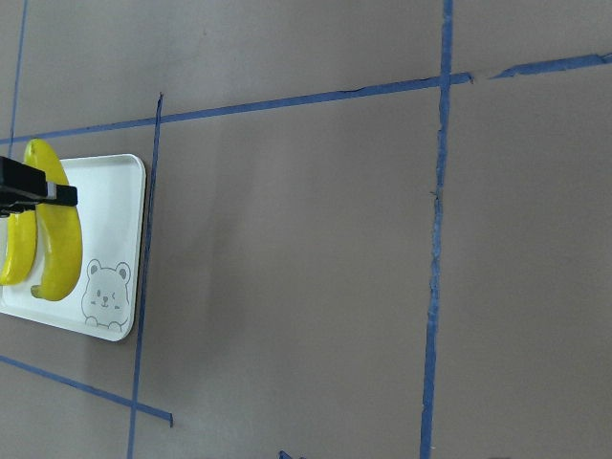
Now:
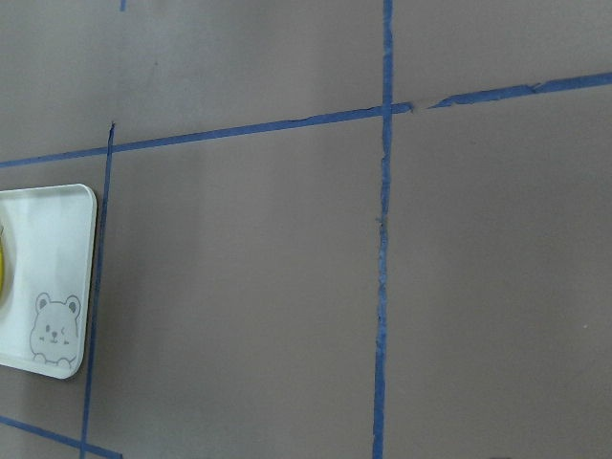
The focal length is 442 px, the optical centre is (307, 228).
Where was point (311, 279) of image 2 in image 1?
[361, 251]
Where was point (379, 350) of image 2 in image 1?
[430, 322]
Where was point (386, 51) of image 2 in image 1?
[446, 18]
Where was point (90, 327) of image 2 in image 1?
[140, 293]
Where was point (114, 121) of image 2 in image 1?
[162, 92]
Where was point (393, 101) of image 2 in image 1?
[452, 71]
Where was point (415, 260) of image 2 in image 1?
[471, 234]
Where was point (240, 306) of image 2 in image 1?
[289, 276]
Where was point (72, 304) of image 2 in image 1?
[122, 271]
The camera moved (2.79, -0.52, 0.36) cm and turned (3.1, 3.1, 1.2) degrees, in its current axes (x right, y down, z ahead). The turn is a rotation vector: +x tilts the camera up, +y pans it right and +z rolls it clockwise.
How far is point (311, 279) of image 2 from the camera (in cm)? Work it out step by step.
Match in image 1: (361, 251)
Lens distortion: small
Without the rotation = (361, 251) rotated by (-3.1, -3.1, -1.2) degrees = (338, 274)
Shift in x = 338 − 311 = 27 px
Pixels from centre = 338 − 307 = 31 px
Depth = (focal length × move right − pixels from centre × move ahead) ÷ shift = (442 × 2.79 − 31 × 0.36) ÷ 27 = (1233.18 − 11.16) ÷ 27 = 1222.02 ÷ 27 = 45.3 cm
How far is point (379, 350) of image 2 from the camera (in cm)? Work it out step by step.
Match in image 1: (430, 322)
Lens distortion: small
Without the rotation = (430, 322) rotated by (-3.1, -3.1, -1.2) degrees = (408, 343)
Shift in x = 408 − 379 = 29 px
Pixels from centre = 408 − 307 = 101 px
Depth = (focal length × move right − pixels from centre × move ahead) ÷ shift = (442 × 2.79 − 101 × 0.36) ÷ 29 = (1233.18 − 36.36) ÷ 29 = 1196.82 ÷ 29 = 41.3 cm
